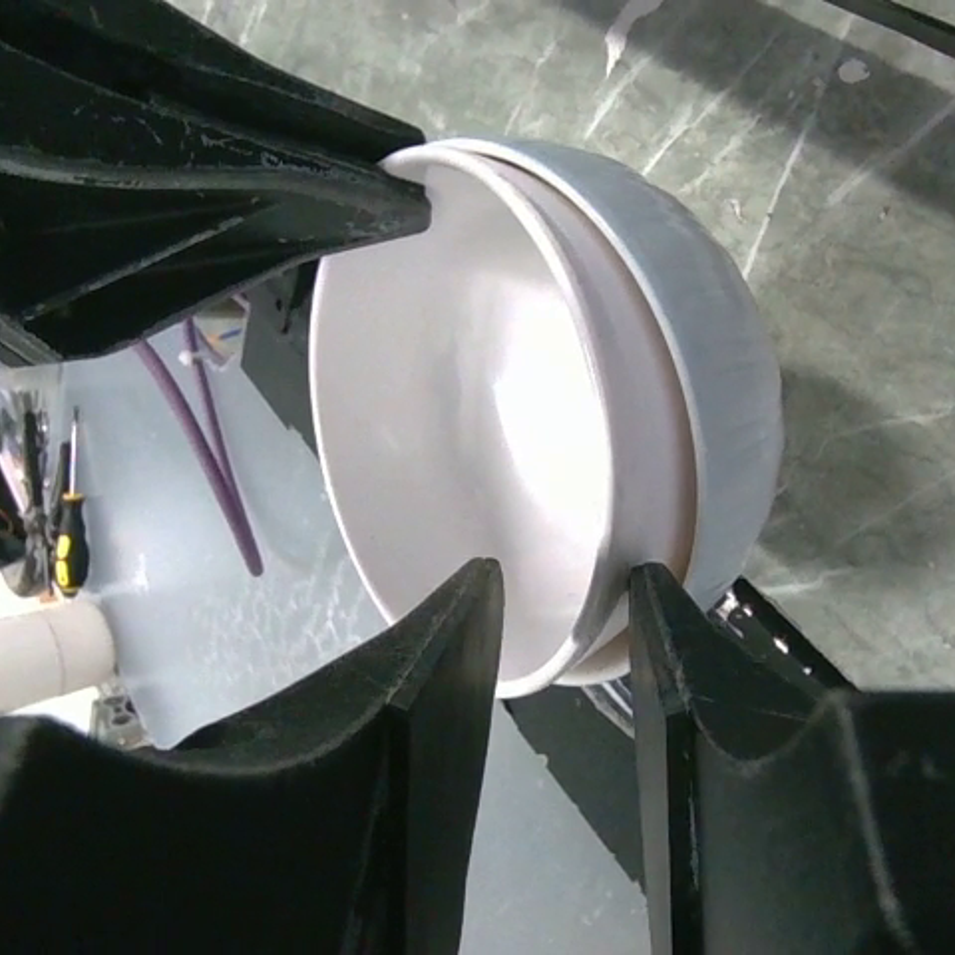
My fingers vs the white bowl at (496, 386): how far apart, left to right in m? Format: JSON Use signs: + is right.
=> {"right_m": -0.019}
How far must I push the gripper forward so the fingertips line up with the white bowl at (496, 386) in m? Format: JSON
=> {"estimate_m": 0.070}
